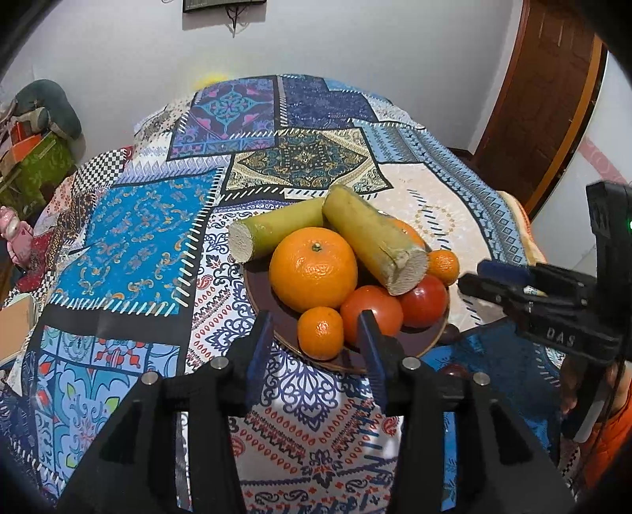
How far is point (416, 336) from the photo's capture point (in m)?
0.18

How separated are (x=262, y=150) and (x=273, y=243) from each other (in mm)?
257

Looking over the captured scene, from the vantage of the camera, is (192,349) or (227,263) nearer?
(192,349)

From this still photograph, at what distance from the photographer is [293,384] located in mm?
151

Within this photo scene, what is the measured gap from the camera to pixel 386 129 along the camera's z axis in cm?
43.7

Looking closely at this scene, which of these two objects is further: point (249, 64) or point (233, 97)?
point (249, 64)

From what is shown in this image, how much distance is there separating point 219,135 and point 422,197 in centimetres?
36.3

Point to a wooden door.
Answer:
[541,99]

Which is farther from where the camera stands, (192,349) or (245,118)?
(245,118)

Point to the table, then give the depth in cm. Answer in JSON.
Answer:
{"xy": [130, 237], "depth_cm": 21.9}

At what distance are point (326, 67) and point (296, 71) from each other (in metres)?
0.17

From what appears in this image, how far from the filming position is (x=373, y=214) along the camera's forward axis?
178 millimetres

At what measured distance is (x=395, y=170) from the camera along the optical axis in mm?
365

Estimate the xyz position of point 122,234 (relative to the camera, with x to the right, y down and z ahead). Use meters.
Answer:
(-0.237, -0.026, 0.224)

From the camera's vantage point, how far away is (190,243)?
220mm

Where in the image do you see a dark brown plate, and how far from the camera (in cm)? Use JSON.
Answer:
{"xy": [423, 342], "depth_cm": 17.4}

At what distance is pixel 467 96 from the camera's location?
135.6cm

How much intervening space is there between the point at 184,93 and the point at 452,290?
4.635 feet

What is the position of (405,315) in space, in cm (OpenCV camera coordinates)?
(6.8, 4.6, 17.3)

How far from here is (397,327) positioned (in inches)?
6.16
